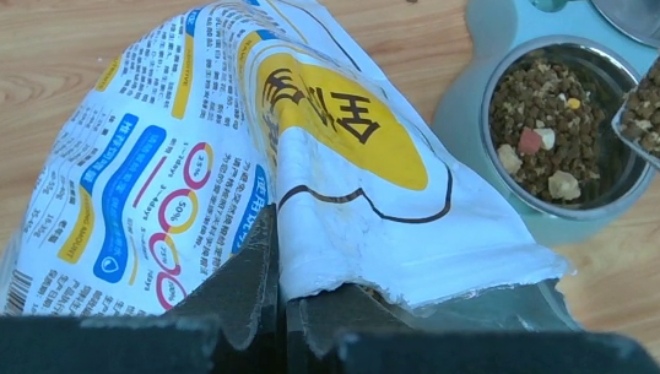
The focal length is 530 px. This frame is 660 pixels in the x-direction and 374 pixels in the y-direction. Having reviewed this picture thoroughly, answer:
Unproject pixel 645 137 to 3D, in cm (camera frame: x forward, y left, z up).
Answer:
(26.4, -15.1, 2.4)

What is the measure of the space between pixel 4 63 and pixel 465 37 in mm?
366

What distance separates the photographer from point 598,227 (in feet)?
1.31

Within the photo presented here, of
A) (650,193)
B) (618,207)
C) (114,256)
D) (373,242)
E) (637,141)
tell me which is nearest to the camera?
(373,242)

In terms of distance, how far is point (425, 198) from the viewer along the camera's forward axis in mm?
147

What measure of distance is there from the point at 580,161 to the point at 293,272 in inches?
13.82

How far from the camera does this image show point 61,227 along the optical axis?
0.577 feet

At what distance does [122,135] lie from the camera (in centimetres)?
18.4

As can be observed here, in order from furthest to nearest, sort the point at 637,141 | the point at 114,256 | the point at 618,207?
1. the point at 618,207
2. the point at 637,141
3. the point at 114,256

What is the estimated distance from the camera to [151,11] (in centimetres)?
40.3

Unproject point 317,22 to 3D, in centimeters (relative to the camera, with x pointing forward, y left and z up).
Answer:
(22.2, 0.6, 7.0)

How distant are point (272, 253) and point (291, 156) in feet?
0.10

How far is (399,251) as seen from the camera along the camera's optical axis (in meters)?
0.13

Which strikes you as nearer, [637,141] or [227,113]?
[227,113]

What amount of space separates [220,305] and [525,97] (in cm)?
35.5

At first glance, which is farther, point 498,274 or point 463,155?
point 463,155

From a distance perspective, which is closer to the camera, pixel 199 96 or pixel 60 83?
pixel 199 96

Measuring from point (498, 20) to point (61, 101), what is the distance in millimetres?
338

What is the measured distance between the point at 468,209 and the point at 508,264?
0.063ft

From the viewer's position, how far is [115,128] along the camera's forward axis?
18.6 centimetres

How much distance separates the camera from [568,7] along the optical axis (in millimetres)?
398

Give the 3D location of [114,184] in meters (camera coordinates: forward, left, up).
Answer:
(0.176, 0.074, 0.001)

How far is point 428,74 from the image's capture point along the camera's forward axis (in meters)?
0.43
